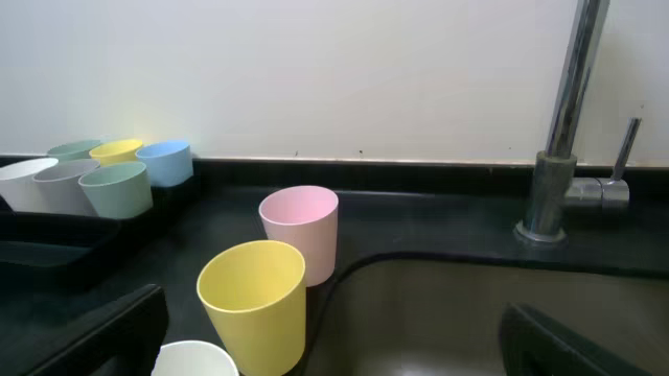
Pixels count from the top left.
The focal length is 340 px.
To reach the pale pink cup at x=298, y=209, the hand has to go left.
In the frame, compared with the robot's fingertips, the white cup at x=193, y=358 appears lower.
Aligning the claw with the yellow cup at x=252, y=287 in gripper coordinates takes 68 mm left and 124 mm down.
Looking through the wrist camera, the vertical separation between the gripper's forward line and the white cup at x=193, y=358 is 161 mm down.
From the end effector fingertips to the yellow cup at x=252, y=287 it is 197 mm.
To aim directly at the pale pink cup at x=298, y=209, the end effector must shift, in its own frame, down.
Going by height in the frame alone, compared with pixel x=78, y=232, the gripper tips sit lower.
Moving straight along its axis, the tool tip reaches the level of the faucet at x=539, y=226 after 244 mm.
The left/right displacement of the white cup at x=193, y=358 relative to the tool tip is 109 mm left.
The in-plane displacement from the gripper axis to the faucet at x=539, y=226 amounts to 222 mm right and 134 mm down.
